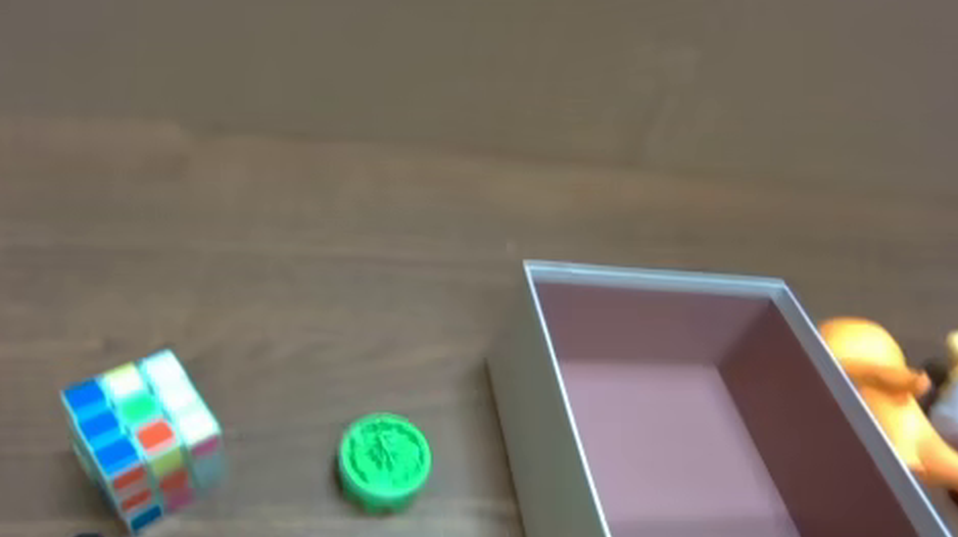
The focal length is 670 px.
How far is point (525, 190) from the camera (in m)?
0.63
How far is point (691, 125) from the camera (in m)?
0.67
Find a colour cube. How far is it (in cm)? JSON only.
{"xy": [148, 435], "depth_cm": 31.3}
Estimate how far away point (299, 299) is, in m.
0.47
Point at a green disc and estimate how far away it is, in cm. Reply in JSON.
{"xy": [385, 462], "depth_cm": 37.2}
